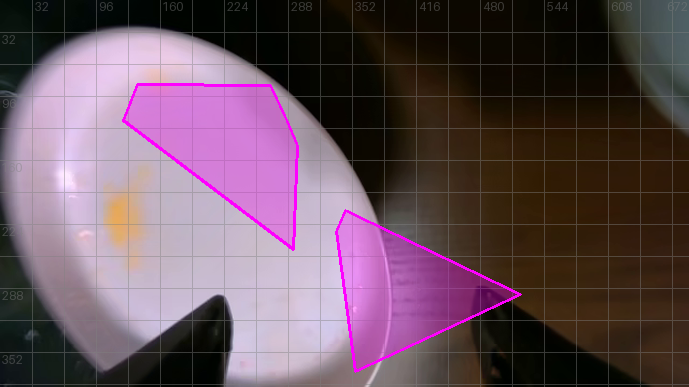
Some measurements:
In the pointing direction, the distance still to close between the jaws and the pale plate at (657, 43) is 6 centimeters.
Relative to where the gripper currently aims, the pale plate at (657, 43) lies 11 centimeters to the right and 7 centimeters up.
